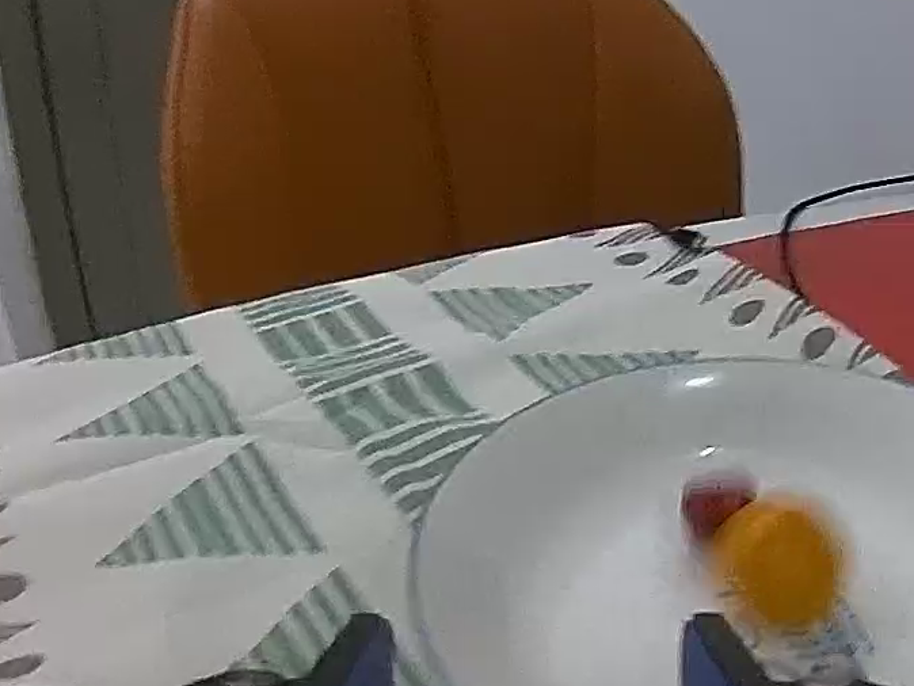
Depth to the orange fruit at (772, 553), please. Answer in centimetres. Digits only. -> 26.5
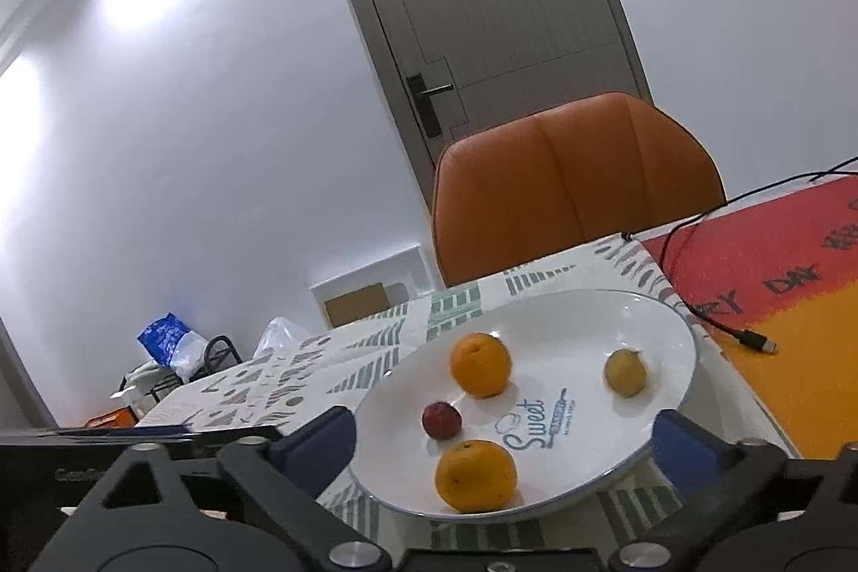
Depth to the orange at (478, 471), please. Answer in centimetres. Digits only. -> 21.8
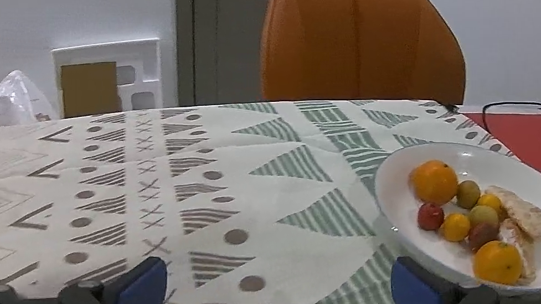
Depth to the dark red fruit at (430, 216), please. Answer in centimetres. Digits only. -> 32.6
